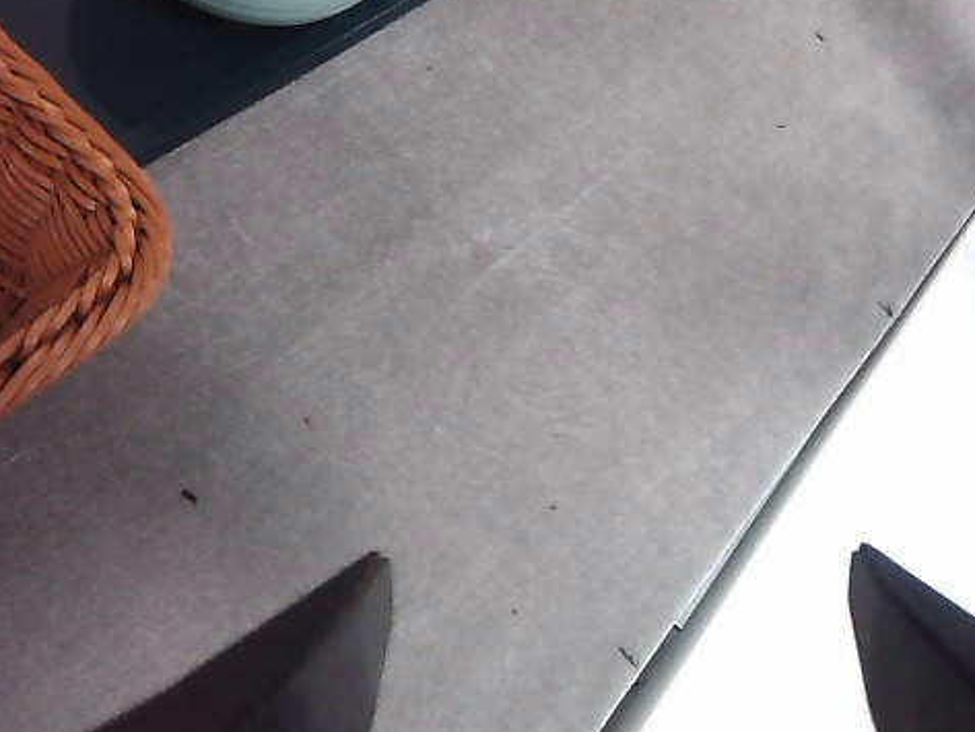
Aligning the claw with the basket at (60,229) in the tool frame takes six inches left and zero inches up.
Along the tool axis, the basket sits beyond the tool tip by six inches.
